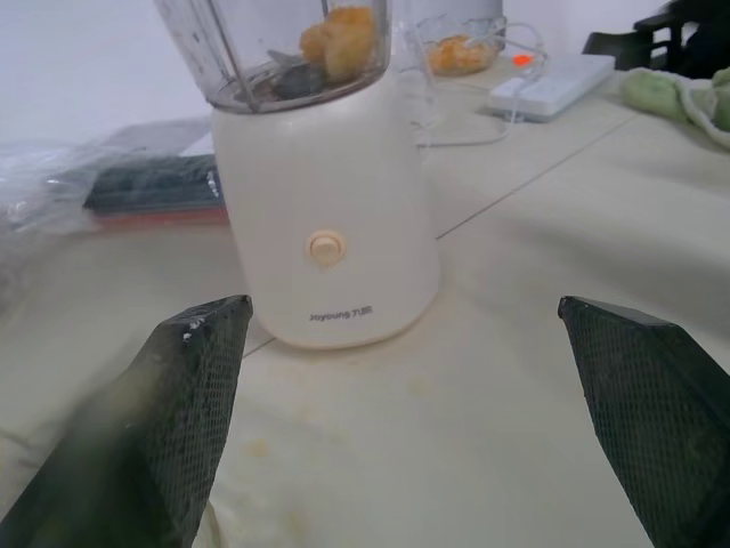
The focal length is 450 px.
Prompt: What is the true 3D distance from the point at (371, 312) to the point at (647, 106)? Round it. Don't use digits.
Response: Forty-three centimetres.

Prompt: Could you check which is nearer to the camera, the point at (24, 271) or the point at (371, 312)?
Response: The point at (371, 312).

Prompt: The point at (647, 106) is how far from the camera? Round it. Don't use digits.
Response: Forty-nine centimetres.

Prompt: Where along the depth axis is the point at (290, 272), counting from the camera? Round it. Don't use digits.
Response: Twenty-six centimetres.

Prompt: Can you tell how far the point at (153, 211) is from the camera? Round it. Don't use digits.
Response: Forty-six centimetres.

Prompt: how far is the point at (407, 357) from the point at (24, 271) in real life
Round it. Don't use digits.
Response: Thirty-nine centimetres.

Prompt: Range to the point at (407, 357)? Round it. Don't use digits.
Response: Twenty-seven centimetres.

